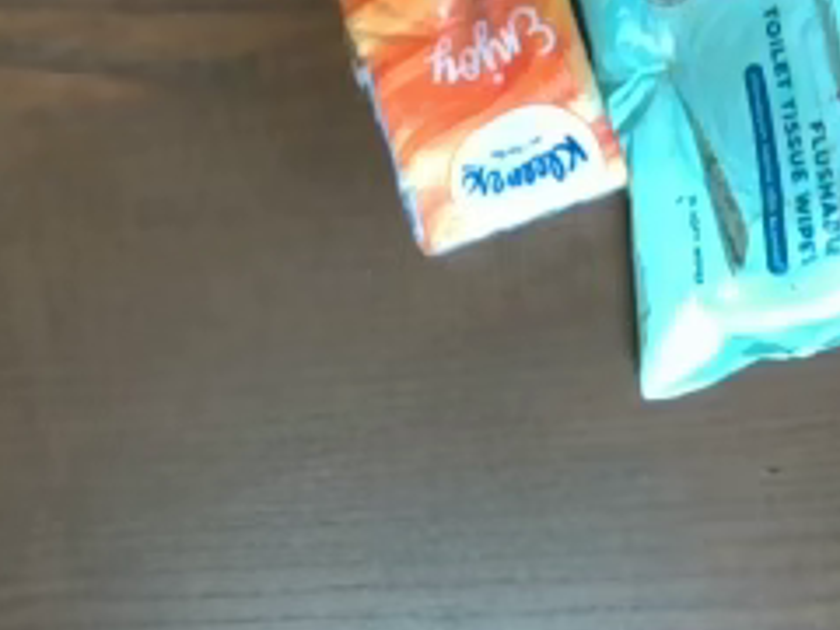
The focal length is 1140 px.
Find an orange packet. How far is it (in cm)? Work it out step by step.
Position in the image: (456, 1)
Edges: (379, 109), (580, 39)
Span in pixels = √((580 − 379)² + (109 − 39)²) = 213 px
Physical span ≈ 5.0 cm
Depth = focal length × physical span / span in pixels = 1140 × 5.0 / 213 = 26.8 cm
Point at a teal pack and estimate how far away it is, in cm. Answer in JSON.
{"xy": [792, 239], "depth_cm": 25.8}
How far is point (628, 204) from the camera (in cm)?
30.0
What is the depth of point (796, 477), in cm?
29.9
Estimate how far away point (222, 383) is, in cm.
30.8
